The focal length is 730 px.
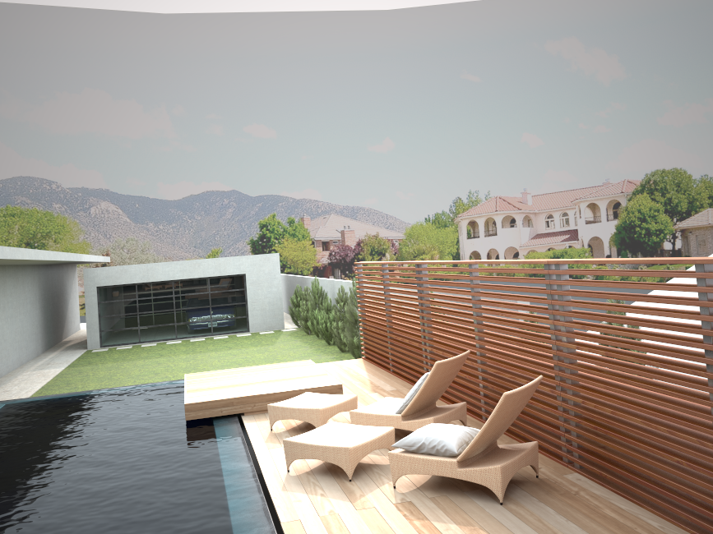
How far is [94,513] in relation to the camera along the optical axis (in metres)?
6.14

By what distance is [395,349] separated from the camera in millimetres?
11475

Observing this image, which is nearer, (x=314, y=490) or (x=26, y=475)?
(x=314, y=490)

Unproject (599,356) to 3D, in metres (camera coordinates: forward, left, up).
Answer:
(5.79, -1.91, -0.70)

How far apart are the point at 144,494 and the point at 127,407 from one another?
426cm

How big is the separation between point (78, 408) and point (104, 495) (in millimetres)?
4600

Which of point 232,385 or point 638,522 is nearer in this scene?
point 638,522

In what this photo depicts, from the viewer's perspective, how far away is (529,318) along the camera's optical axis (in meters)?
6.65

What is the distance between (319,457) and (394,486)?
2.58ft

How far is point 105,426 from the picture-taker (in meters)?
9.44

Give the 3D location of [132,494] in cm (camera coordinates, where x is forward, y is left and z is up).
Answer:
(654, 195, -198)

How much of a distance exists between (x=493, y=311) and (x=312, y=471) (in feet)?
7.71

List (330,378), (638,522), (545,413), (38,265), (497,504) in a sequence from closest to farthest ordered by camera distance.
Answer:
(638,522), (497,504), (545,413), (330,378), (38,265)

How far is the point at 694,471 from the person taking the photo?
4.80 metres

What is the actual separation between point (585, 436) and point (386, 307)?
5.69 metres

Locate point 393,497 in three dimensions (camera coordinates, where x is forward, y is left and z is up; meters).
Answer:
(5.90, -0.29, -1.80)

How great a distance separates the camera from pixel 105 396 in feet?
38.2

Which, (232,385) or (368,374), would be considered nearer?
(232,385)

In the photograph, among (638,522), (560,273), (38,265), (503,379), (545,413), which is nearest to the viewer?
(638,522)

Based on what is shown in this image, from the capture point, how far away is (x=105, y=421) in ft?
32.1

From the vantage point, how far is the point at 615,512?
521 centimetres

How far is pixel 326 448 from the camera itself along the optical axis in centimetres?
650

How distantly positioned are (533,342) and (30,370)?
1773 centimetres
